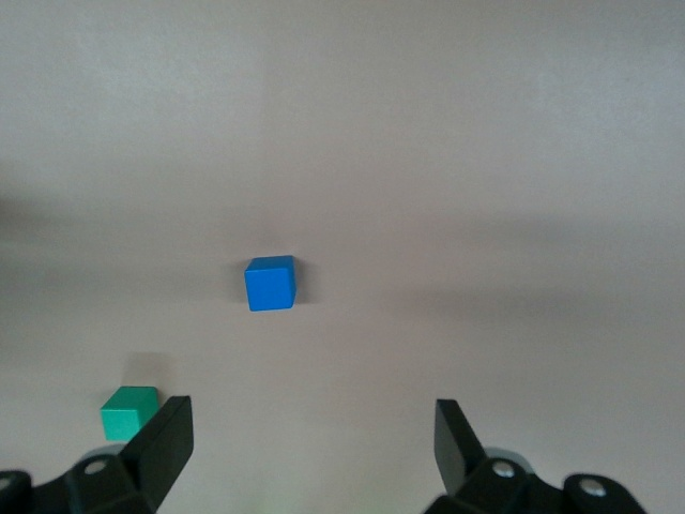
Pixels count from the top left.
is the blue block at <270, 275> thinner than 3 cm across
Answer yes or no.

no

